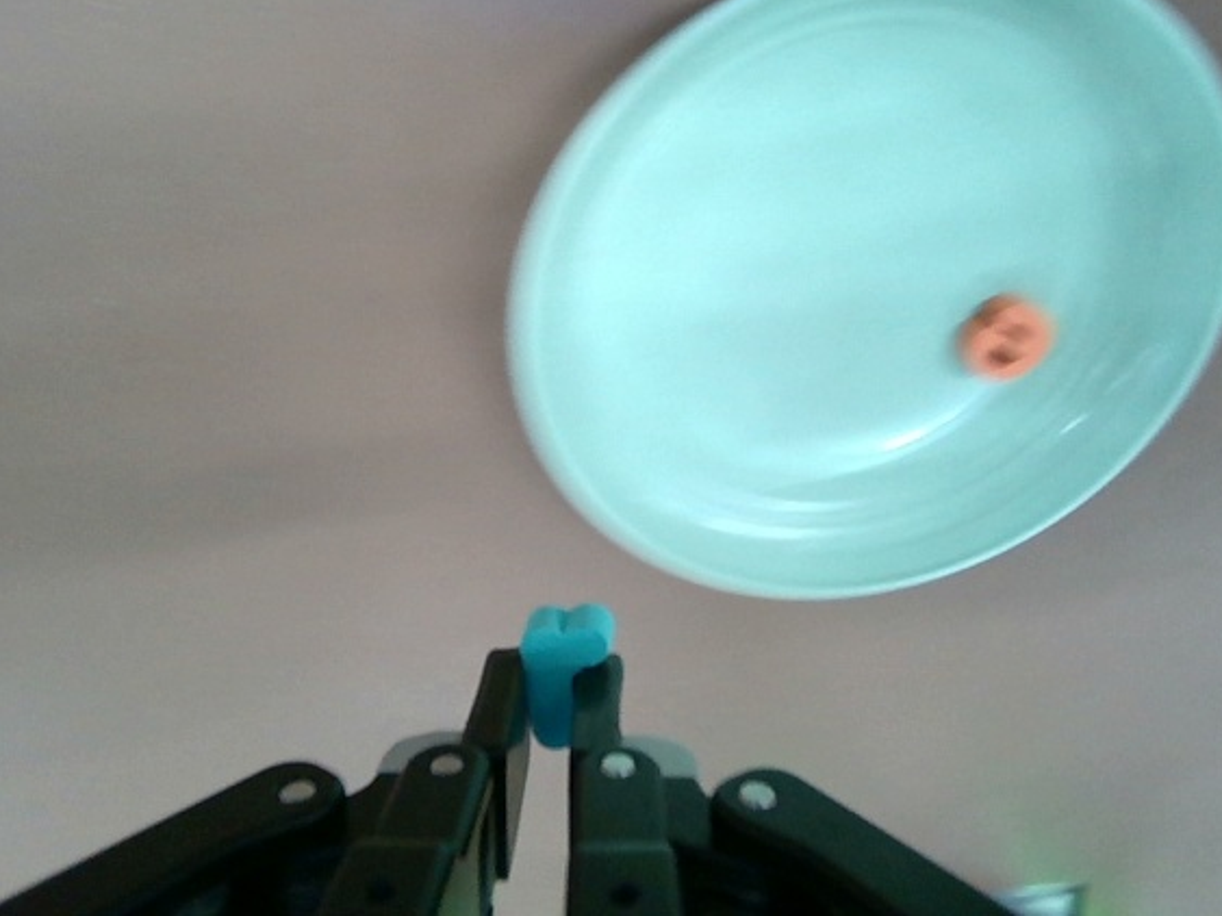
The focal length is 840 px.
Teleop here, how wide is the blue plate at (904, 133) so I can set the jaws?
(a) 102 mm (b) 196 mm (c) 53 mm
(b) 196 mm
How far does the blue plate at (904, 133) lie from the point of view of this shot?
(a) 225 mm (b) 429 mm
(a) 225 mm
